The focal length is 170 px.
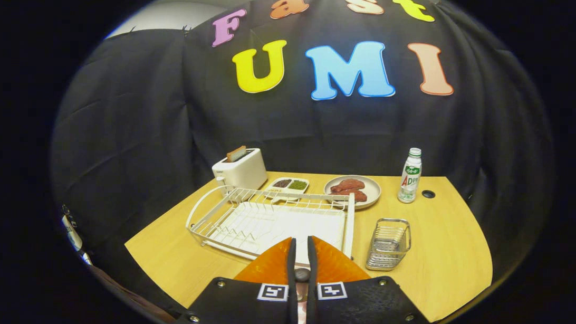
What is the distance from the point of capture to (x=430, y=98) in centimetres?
47.2

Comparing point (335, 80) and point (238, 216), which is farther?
point (335, 80)

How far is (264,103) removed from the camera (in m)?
0.789

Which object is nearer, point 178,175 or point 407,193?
point 407,193

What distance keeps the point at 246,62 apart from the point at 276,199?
76.8 cm

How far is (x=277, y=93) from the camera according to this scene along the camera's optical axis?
2.441ft

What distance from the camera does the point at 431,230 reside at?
0.300m

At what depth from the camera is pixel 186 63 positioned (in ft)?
2.611

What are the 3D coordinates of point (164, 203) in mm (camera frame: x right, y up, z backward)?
(-735, -262, -797)

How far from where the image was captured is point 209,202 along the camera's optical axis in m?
0.643

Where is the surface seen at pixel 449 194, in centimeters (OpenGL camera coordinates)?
(58.8, -12.9, -41.3)

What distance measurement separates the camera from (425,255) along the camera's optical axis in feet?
0.776

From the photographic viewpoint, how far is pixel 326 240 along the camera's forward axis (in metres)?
0.374

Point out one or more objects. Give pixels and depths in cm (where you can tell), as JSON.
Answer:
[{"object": "wooden table", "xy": [451, 258]}, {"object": "white toaster", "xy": [240, 169], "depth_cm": 61.2}, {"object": "little two-part dish", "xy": [288, 186], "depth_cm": 68.4}, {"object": "capped bottle", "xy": [410, 176], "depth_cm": 41.4}, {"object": "small metal wire basket", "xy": [389, 243]}, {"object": "white wire dish rack", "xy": [271, 221]}]

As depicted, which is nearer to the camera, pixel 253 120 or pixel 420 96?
pixel 420 96

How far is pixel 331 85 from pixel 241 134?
53.7 centimetres

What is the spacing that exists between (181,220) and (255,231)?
1.105ft

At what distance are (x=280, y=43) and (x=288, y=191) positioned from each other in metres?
0.778
